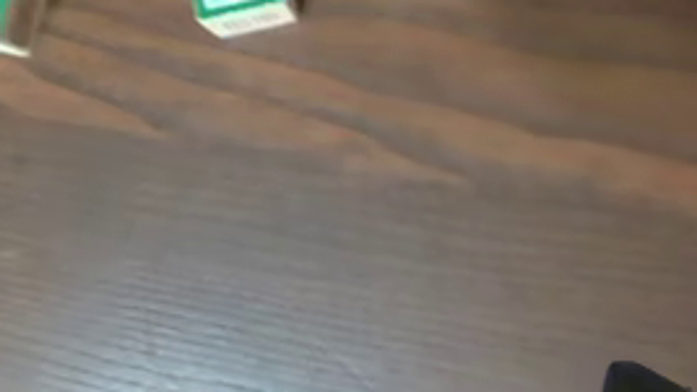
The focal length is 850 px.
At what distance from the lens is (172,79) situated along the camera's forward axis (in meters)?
0.30

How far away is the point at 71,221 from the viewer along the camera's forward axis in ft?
0.99

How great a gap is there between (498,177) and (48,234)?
0.16m

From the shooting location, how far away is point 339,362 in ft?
0.96

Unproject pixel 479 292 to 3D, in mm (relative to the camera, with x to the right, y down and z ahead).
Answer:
(41, 31, 289)

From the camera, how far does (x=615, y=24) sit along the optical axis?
0.938ft

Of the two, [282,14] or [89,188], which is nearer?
[282,14]

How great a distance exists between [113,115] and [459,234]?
0.13m

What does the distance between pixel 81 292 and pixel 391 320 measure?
111 mm

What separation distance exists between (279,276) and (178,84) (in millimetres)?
77

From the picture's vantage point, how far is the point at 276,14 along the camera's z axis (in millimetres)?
278

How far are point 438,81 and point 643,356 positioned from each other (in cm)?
10.7

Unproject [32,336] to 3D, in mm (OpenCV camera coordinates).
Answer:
(-117, 52, 301)

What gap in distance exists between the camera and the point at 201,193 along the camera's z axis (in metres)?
0.30

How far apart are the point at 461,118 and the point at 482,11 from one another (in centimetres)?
3.6

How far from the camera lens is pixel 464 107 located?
0.950 feet

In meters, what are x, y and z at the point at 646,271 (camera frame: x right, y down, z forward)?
(0.091, 0.023, 0.285)

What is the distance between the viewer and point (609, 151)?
286mm

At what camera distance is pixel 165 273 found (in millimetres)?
297
